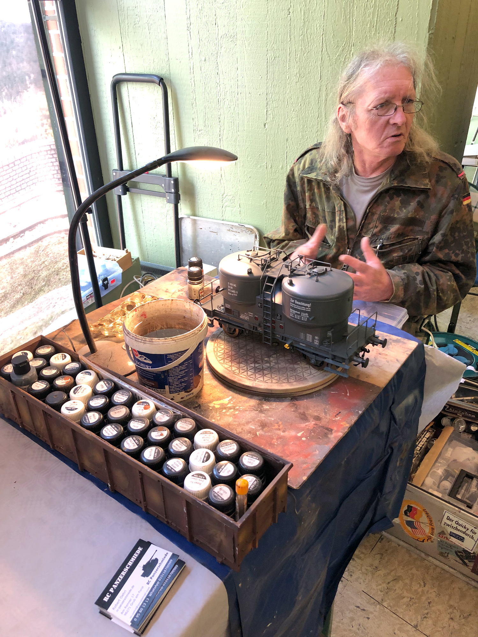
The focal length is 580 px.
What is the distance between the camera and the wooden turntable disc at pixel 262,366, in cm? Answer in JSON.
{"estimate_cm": 88.2}
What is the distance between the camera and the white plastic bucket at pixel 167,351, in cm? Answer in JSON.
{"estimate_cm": 76.7}
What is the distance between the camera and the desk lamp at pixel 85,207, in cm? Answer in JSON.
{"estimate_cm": 76.7}
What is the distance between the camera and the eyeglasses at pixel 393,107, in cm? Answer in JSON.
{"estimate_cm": 116.9}
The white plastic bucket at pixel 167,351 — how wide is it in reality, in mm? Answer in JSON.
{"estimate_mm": 140}
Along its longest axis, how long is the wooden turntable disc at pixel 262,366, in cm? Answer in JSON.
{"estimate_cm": 19.2}
